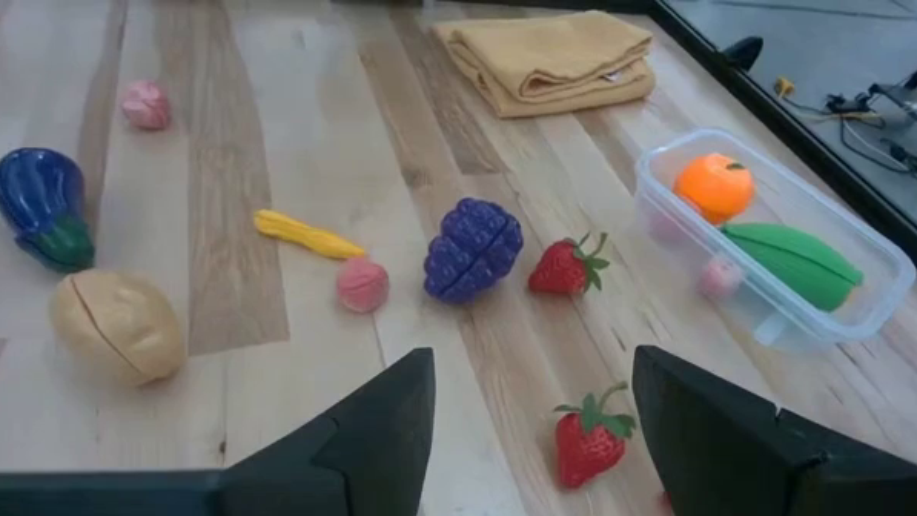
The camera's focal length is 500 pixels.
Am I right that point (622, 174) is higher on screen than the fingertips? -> Yes
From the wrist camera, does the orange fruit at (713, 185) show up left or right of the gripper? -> Right
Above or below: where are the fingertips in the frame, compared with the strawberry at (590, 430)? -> Above
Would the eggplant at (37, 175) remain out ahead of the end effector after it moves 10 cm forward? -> Yes
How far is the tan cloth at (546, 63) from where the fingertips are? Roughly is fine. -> 38 cm
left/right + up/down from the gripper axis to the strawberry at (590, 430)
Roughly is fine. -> Right: 4 cm, down: 9 cm
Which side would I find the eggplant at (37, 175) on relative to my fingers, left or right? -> Left
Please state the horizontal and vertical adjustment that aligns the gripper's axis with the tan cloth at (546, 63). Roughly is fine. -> Right: 4 cm, up: 8 cm
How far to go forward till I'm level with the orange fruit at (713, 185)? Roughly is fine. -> 26 cm
